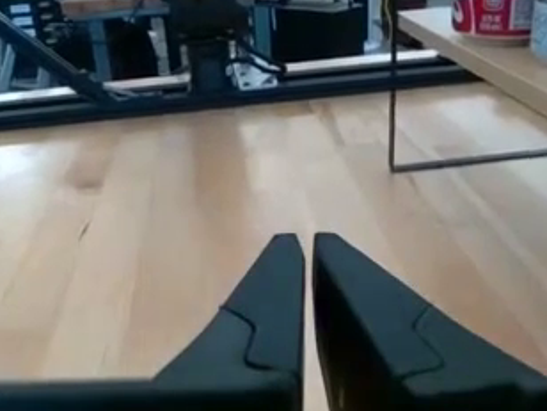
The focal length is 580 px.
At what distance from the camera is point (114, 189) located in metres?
0.555

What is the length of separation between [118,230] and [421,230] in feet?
0.813

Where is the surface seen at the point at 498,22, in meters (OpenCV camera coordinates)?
(0.137, -0.112, 0.351)

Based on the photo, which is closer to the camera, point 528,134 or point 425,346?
point 425,346

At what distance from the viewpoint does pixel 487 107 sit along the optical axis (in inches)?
27.06

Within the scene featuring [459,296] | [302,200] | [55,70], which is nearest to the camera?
[459,296]

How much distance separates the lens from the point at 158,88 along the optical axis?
2.649 feet

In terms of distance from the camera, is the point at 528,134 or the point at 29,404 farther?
the point at 528,134

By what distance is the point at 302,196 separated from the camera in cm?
51.7

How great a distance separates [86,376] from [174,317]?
6.7 cm

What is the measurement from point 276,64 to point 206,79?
10.1 cm

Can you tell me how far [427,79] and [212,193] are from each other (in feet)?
1.293

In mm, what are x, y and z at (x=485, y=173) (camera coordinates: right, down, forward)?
(192, -30, 532)

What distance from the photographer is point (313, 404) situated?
305 mm

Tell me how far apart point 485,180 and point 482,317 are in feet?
0.642

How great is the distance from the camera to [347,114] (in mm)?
704

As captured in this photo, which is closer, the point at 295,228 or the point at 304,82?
the point at 295,228

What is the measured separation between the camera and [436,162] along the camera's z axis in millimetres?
552

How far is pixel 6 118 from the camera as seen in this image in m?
0.748

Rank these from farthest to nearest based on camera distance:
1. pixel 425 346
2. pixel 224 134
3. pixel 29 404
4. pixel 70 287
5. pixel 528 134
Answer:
pixel 224 134 → pixel 528 134 → pixel 70 287 → pixel 425 346 → pixel 29 404

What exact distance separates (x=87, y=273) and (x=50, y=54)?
0.409 meters

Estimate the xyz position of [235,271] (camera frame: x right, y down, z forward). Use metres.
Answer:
(-0.028, 0.047, 0.420)

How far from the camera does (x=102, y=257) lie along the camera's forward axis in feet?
1.473
